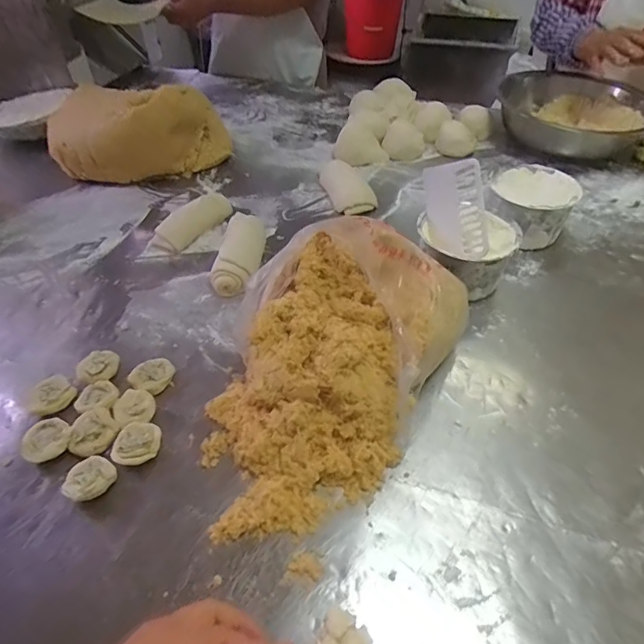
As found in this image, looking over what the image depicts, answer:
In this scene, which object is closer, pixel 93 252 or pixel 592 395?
pixel 592 395

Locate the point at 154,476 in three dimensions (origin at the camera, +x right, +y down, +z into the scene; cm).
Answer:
(-19.0, 17.6, 51.5)

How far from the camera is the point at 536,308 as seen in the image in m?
0.696

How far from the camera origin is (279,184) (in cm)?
92.9

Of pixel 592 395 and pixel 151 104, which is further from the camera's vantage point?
pixel 151 104

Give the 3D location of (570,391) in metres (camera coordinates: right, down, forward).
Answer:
(0.320, 0.089, 0.582)

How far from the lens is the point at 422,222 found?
0.713m

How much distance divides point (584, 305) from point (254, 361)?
51.6cm

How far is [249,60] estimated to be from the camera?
1.361 metres

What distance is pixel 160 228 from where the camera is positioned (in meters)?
0.788

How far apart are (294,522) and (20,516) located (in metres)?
0.291

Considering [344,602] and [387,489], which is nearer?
[344,602]

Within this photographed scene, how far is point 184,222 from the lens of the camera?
2.614ft

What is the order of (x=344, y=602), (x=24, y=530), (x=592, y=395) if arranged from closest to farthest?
1. (x=344, y=602)
2. (x=24, y=530)
3. (x=592, y=395)

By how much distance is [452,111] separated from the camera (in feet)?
3.777

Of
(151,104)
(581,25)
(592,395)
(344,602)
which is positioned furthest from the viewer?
(581,25)

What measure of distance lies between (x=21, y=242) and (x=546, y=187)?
937mm

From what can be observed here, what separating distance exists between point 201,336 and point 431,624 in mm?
452

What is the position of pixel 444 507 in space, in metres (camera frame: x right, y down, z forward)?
(0.131, 0.199, 0.485)

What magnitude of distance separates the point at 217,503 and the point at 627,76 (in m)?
1.297

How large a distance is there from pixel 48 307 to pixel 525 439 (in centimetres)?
70.9

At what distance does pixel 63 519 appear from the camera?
48.0 centimetres

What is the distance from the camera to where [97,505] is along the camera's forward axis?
49.2 centimetres
